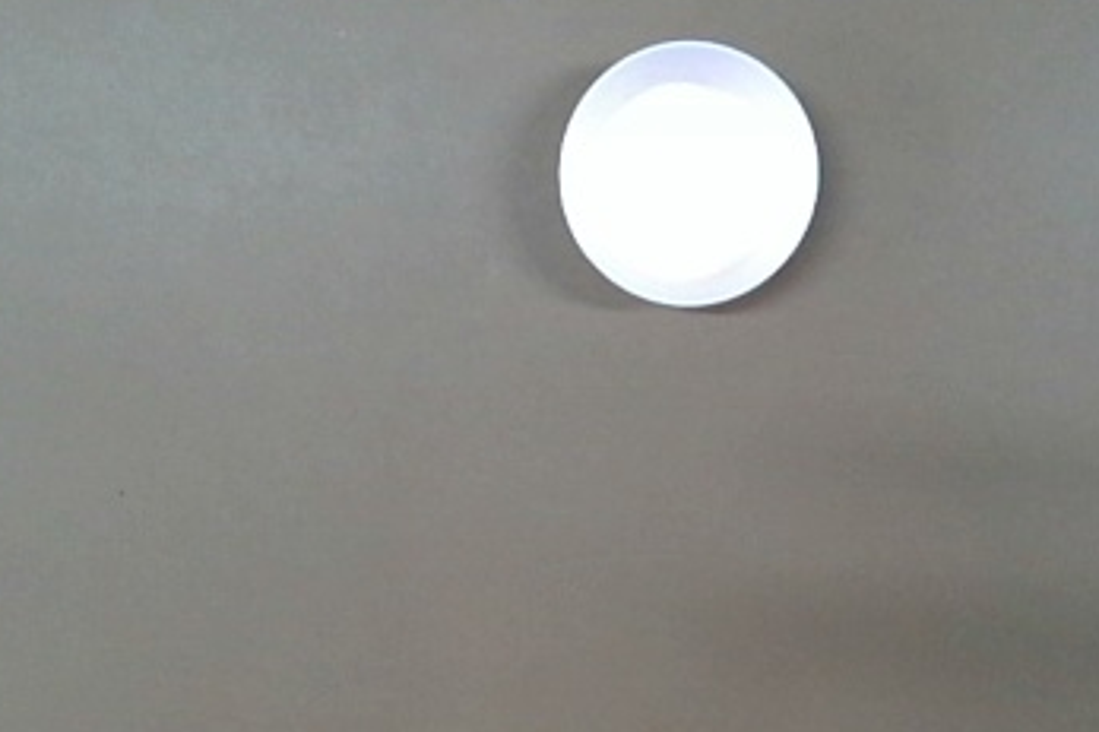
From the image, the width of the white bowl seen at 692,172 is estimated at 0.123 m.
The camera depth at the white bowl seen at 692,172 is 0.606 m.
